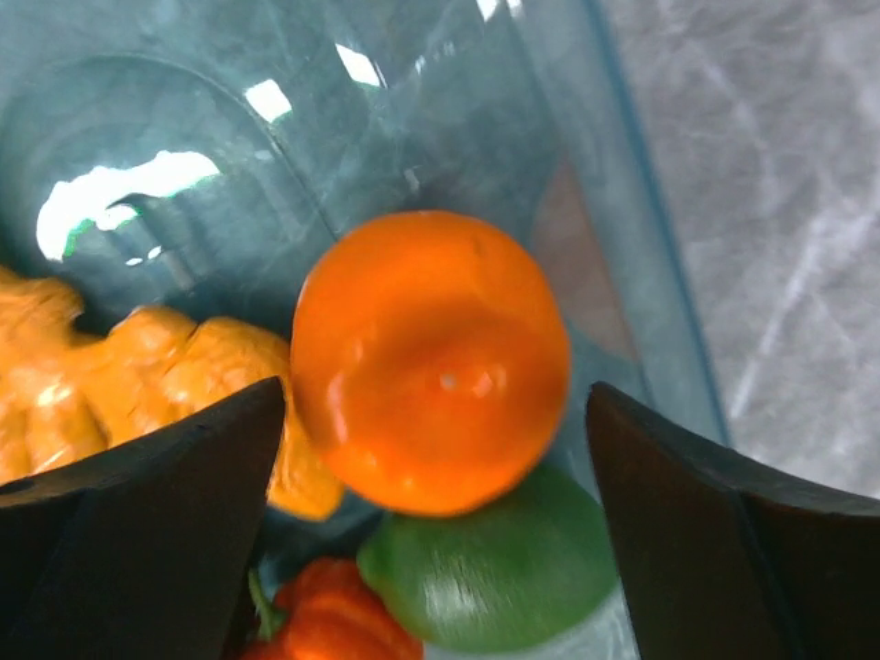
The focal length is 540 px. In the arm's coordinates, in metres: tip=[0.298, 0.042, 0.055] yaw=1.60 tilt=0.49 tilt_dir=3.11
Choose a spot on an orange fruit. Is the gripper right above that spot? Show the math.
Orange fruit: pixel (432, 360)
Spot straight below the gripper: (431, 394)
Offset right in the image ~ 0.000 m
Offset up in the image ~ 0.016 m
Image right, in the arm's axes = (cos(yaw), sin(yaw)) = (cos(1.60), sin(1.60)) = (-0.029, 1.000)
Image up, in the arm's axes = (-sin(yaw), cos(yaw)) = (-1.000, -0.029)
Move = offset right * image right + offset up * image up = 0.000 * (-0.029, 1.000) + 0.016 * (-1.000, -0.029) = (-0.016, 0.000) m
Target = tip + move = (0.298, 0.042) + (-0.016, 0.000) = (0.282, 0.042) m
Distance to move = sqrt((-0.016)**2 + 0.000**2) = 0.016 m
Lined up (within 0.02 m)? 0.016 < 0.02, so yes
